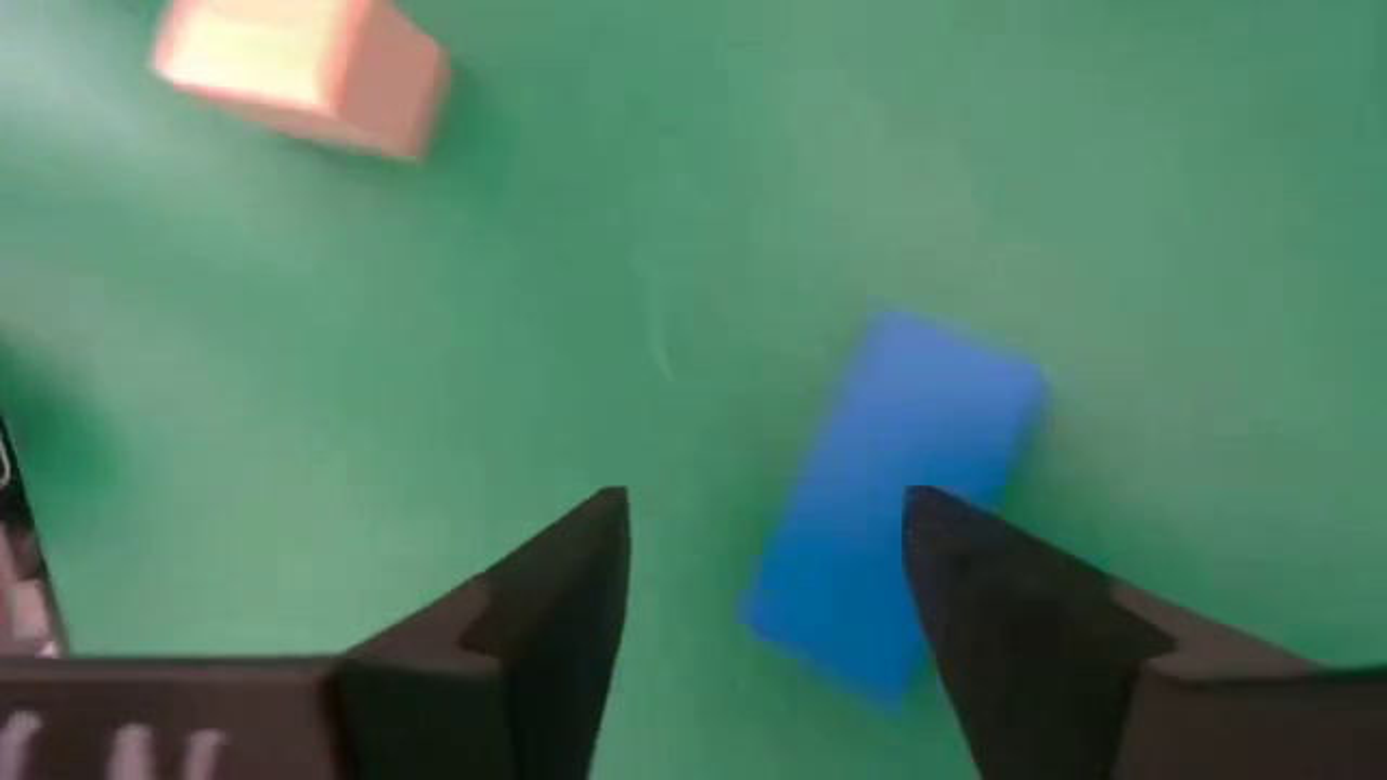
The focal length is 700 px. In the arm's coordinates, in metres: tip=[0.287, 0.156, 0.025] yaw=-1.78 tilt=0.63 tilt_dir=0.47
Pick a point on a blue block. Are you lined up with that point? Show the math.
Blue block: at (889, 510)
Going straight down, the gripper lands at: (789, 507)
Offset right in the image ≈ 0.016 m
Offset up in the image ≈ -0.001 m
Image right, in the arm's axes = (cos(yaw), sin(yaw)) = (cos(-1.78), sin(-1.78)) = (-0.208, -0.978)
Image up, in the arm's axes = (-sin(yaw), cos(yaw)) = (0.978, -0.208)
Move = offset right × image right + offset up × image up = 0.016 × (-0.208, -0.978) + (-0.001) × (0.978, -0.208) = (-0.004, -0.015) m
New position = tip + move = (0.287, 0.156) + (-0.004, -0.015) = (0.283, 0.141) m
Length of the move = √((-0.004)² + (-0.015)²) = 0.016 m
Lined up (within 0.02 m)? 0.016 < 0.02, so yes
